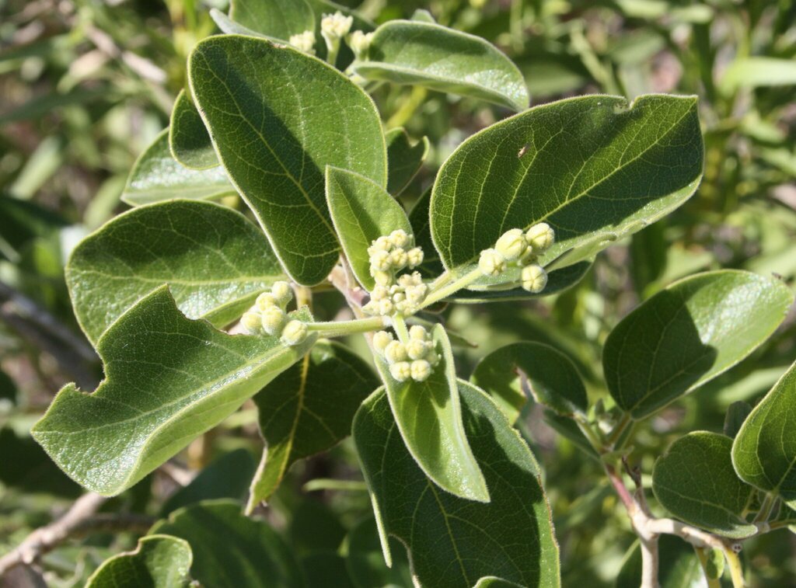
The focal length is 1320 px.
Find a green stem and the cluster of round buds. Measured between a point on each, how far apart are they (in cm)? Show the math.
Green stem: pixel (346, 326), depth ≈ 25.5 cm
Cluster of round buds: pixel (520, 255), depth ≈ 25.3 cm
Offset in the image plane ≈ 3.6 cm
Depth offset = 25.5 - 25.3 = 0.2 cm
Straight-line distance = √(offset in the image plane² + depth offset²) = √(3.6² + 0.2²) = 3.6 cm
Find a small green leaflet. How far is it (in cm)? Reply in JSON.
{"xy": [156, 394], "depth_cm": 25.2}
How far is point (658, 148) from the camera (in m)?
0.263
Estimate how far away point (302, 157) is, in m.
0.271
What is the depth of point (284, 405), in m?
0.304
